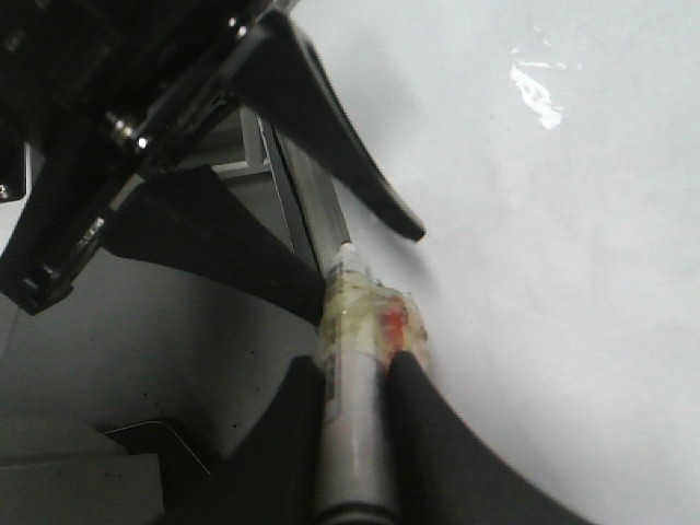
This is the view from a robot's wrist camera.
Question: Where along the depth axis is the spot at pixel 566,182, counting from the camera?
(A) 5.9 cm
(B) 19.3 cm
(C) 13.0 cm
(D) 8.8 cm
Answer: B

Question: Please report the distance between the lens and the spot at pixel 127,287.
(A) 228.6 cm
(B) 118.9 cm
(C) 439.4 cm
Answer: B

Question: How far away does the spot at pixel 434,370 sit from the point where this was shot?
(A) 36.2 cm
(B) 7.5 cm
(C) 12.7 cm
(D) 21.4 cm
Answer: D

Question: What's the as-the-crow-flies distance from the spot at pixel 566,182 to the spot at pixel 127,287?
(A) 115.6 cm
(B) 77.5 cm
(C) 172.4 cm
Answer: A

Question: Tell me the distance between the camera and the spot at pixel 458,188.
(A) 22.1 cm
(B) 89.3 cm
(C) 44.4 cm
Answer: A

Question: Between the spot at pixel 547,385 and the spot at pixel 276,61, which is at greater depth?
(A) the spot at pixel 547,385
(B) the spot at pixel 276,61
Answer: A

